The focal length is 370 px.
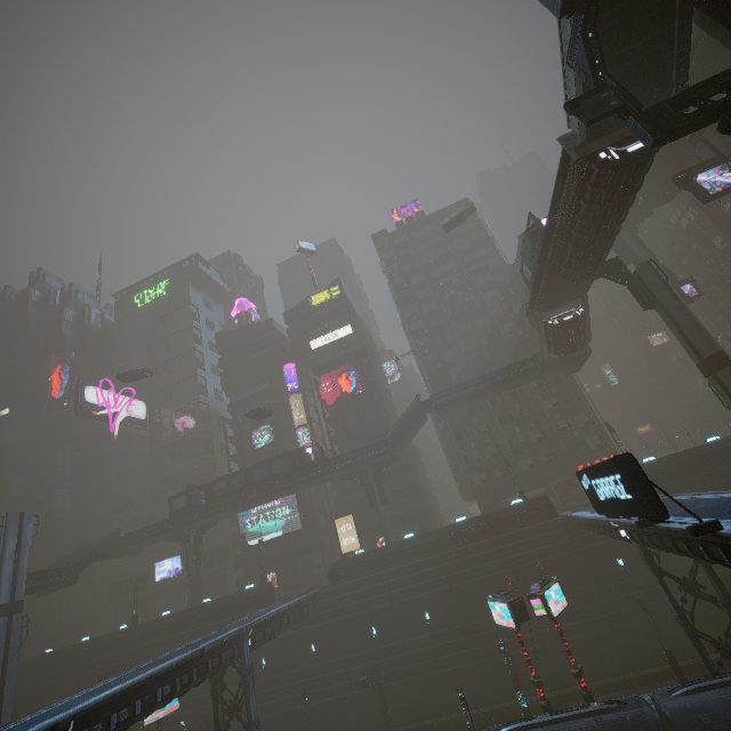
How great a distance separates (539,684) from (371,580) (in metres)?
18.6

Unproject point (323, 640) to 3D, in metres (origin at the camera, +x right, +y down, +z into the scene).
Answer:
(-4.17, 27.50, 36.59)

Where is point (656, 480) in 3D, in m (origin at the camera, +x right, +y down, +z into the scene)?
(26.67, 10.53, 33.53)

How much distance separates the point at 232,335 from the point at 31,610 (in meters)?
59.8

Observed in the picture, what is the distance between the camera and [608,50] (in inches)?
661

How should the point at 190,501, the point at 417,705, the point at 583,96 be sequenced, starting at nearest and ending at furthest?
1. the point at 583,96
2. the point at 417,705
3. the point at 190,501

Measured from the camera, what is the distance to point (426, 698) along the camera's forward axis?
3262 cm

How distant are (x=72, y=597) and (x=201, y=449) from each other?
32.6 m

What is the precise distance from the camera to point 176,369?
2982 inches

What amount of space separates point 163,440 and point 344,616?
50.2 m

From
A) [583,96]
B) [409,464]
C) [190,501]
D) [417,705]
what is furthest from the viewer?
[409,464]

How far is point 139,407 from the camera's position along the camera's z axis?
71688 millimetres

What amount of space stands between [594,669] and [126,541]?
172 feet

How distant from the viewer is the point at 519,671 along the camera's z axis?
103 ft

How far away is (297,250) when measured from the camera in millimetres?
70500

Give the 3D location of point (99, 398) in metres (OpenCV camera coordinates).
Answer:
(-46.55, 5.71, 64.06)

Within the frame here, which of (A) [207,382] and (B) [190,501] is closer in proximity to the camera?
(B) [190,501]

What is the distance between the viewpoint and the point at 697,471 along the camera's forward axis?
3272 centimetres

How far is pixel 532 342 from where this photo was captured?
51969 millimetres

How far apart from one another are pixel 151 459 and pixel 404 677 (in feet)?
189

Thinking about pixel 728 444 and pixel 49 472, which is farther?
pixel 49 472

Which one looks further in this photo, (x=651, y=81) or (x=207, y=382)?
(x=207, y=382)

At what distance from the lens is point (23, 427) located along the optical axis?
79.4m
